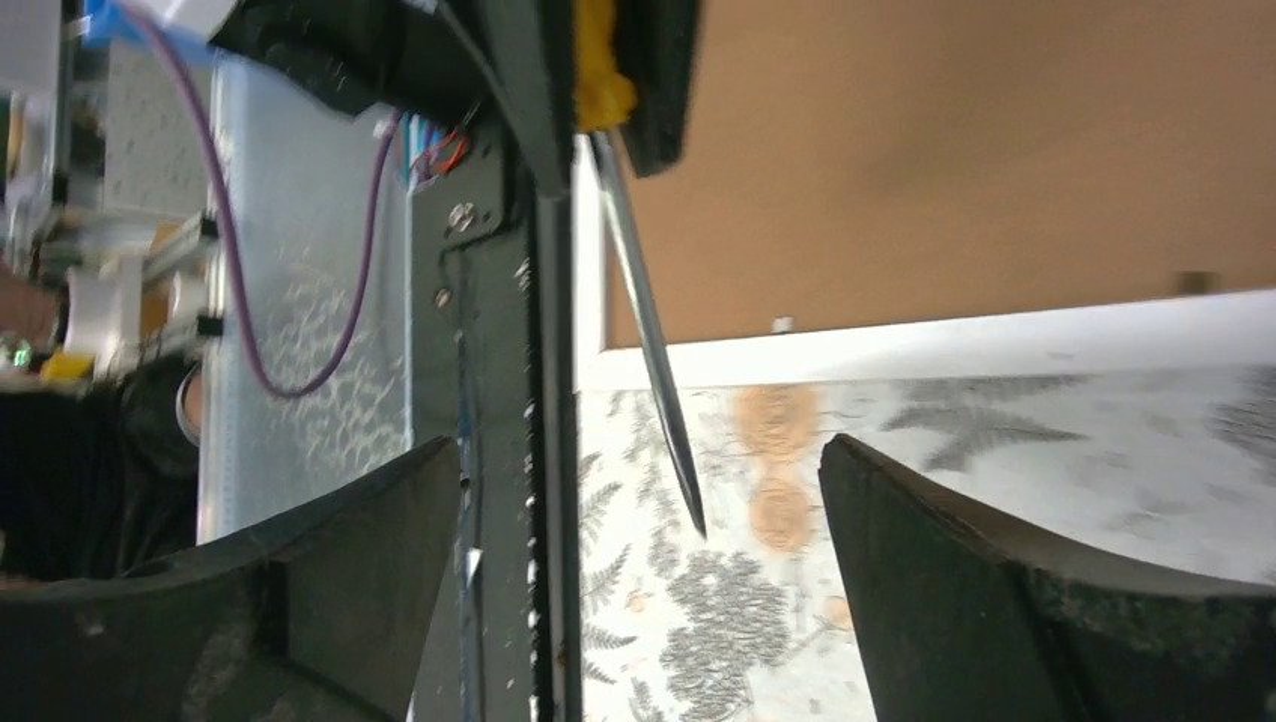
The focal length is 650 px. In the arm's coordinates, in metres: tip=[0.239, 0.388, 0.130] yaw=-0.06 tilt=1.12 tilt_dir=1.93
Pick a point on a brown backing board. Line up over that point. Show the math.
Brown backing board: pixel (977, 157)
Spot straight below the gripper: (856, 439)
Error right in the image ~ 0.051 m
Error up in the image ~ 0.088 m
Image right, in the arm's axes = (cos(yaw), sin(yaw)) = (cos(-0.06), sin(-0.06)) = (0.998, -0.060)
Image up, in the arm's axes = (-sin(yaw), cos(yaw)) = (0.060, 0.998)
Move = error right * image right + error up * image up = 0.051 * (0.998, -0.060) + 0.088 * (0.060, 0.998) = (0.056, 0.085) m
Target = tip + move = (0.239, 0.388) + (0.056, 0.085) = (0.295, 0.473) m
Distance to move = sqrt(0.056**2 + 0.085**2) = 0.102 m
Lined up already (within 0.02 m)? 0.102 >= 0.02, so no
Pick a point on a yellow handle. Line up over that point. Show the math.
Yellow handle: pixel (604, 89)
Spot straight below the gripper: (856, 439)
Error right in the image ~ 0.019 m (as if seen from straight overhead; perspective puts the point's pixel left of the landing spot)
Error up in the image ~ 0.067 m
Image right, in the arm's axes = (cos(yaw), sin(yaw)) = (cos(-0.06), sin(-0.06)) = (0.998, -0.060)
Image up, in the arm's axes = (-sin(yaw), cos(yaw)) = (0.060, 0.998)
Move = error right * image right + error up * image up = 0.019 * (0.998, -0.060) + 0.067 * (0.060, 0.998) = (0.023, 0.066) m
Target = tip + move = (0.239, 0.388) + (0.023, 0.066) = (0.262, 0.454) m
Distance to move = sqrt(0.023**2 + 0.066**2) = 0.070 m
Lined up already (within 0.02 m)? 0.070 >= 0.02, so no
